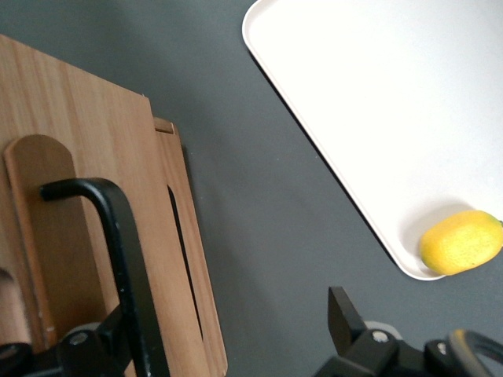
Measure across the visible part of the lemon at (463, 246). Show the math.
Physical size ~ 5.2 cm
Edges: (450, 217), (473, 267)
Apparent size = sqrt((473 - 450)**2 + (267 - 217)**2) = 55 px
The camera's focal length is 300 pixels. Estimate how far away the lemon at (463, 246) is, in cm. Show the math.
Depth = focal length * physical size / apparent size = 300 * 5.2 / 55 = 28.4 cm
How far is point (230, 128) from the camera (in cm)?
38.8
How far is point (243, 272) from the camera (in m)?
0.400
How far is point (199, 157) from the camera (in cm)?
40.1
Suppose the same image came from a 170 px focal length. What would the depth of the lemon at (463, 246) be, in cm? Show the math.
Depth = focal length * physical size / apparent size = 170 * 5.2 / 55 = 16.1 cm
